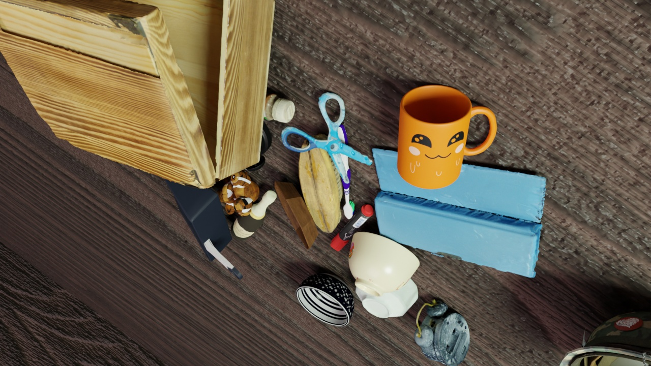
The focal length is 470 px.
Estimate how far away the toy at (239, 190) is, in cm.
86.1
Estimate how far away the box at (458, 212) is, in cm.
64.6
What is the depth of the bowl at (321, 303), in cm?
94.0
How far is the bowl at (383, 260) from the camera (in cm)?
76.1
